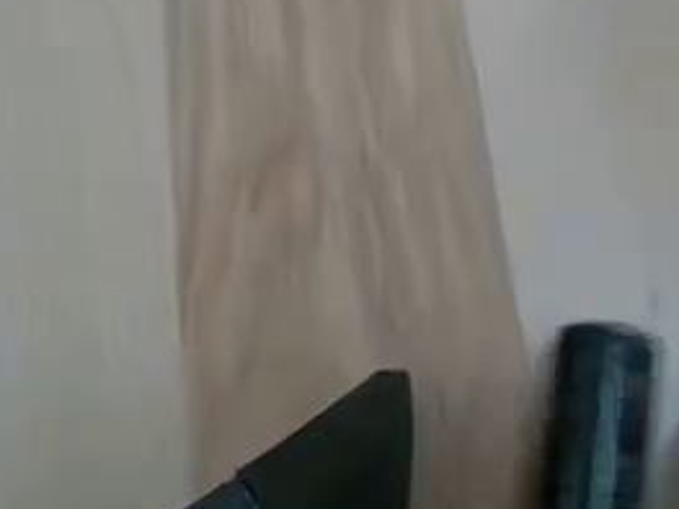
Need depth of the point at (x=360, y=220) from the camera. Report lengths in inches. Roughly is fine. 5 inches
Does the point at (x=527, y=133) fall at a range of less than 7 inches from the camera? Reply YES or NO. YES
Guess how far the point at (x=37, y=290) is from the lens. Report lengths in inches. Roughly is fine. 5 inches
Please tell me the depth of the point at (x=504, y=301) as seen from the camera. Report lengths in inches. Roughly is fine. 4 inches
